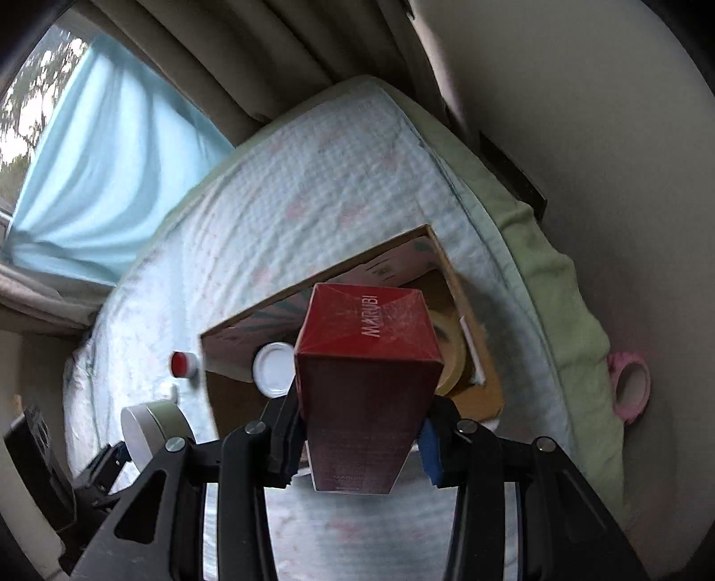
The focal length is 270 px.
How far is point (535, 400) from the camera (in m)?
0.233
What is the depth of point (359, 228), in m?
0.366
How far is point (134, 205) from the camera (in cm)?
75.2
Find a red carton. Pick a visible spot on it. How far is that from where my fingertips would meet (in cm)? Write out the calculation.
Where the fingertips would meet: at (359, 381), depth ≈ 12.9 cm
Red carton: at (368, 362), depth ≈ 7.4 cm
Ahead = object depth − fingertip depth = 7.4 − 12.9 = -5.5 cm
Right of the fingertips ≈ 0.2 cm
Down from the fingertips ≈ -2.1 cm
Total distance = √(ahead² + right² + down²) = √((-5.5)² + 0.2² + (-2.1)²) = 5.9 cm
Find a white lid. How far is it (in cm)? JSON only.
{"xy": [274, 366], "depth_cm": 31.2}
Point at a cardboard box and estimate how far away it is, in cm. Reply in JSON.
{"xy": [413, 259], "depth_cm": 26.9}
